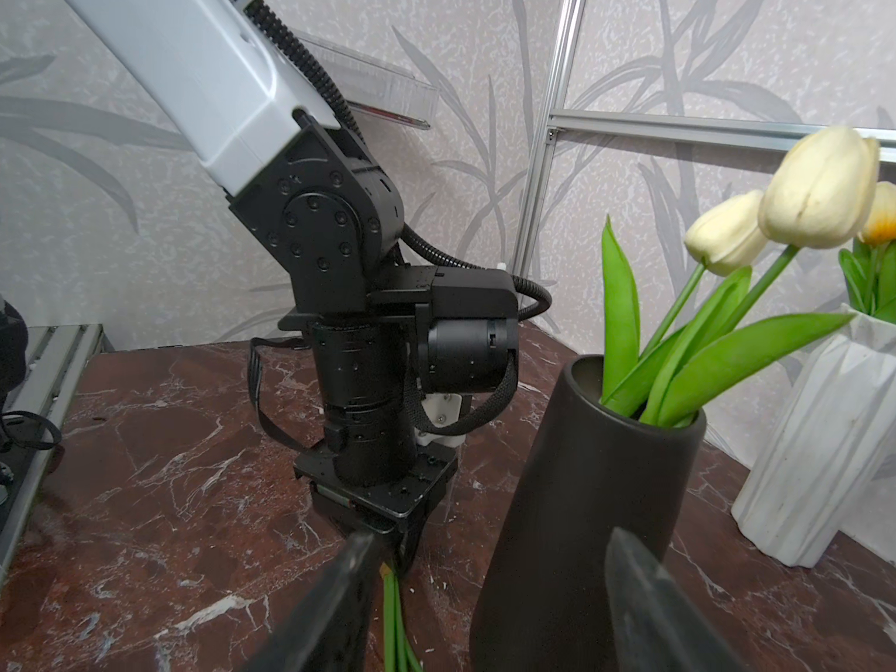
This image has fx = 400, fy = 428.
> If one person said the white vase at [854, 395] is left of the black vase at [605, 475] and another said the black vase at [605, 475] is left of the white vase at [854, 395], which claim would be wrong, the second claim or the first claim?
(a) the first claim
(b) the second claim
a
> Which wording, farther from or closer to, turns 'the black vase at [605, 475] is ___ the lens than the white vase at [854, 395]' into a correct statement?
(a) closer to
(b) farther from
a
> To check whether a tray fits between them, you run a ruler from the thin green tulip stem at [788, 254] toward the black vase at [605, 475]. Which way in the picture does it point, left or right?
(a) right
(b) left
b
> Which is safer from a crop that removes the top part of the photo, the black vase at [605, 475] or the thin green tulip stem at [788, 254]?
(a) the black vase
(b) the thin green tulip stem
a
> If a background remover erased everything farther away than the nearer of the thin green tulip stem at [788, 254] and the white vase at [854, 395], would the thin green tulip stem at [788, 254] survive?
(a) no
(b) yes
b
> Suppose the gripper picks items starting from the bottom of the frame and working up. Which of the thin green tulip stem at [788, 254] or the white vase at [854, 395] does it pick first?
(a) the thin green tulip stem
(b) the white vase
b
